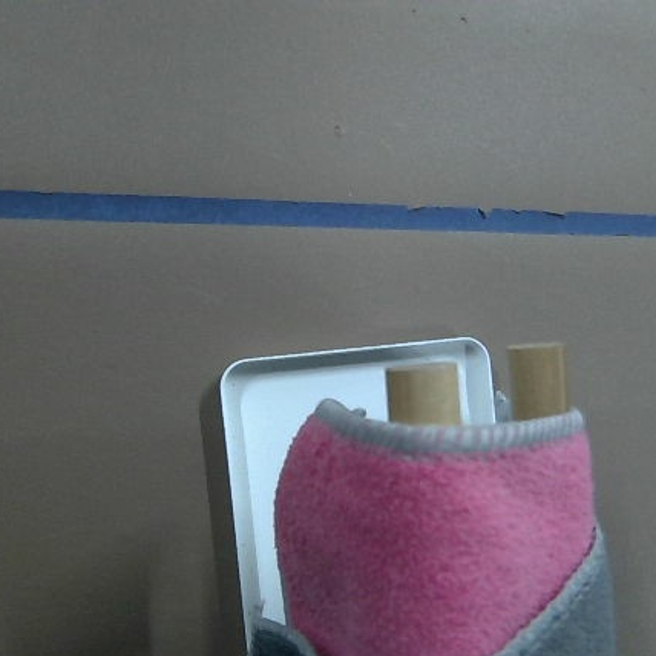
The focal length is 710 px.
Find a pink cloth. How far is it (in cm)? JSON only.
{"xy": [420, 558], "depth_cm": 15.2}
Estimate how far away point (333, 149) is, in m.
0.279
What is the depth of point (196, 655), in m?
0.269
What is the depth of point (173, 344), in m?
0.265
